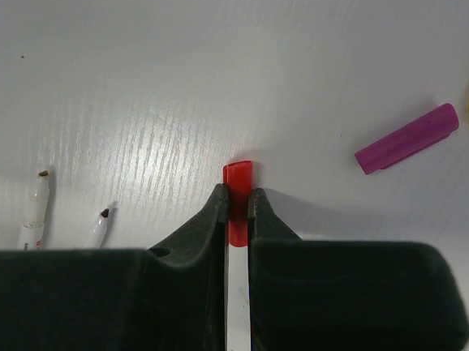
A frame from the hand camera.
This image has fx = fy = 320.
how wide would u say the purple cap near (x=435, y=126) is The physical width of the purple cap near (x=435, y=126) comes out to 1.2 centimeters.
which one closer to camera, the white pen near (x=32, y=233) or the purple cap near (x=435, y=126)? Depth-wise, of the white pen near (x=32, y=233) and the purple cap near (x=435, y=126), the nearer is the purple cap.
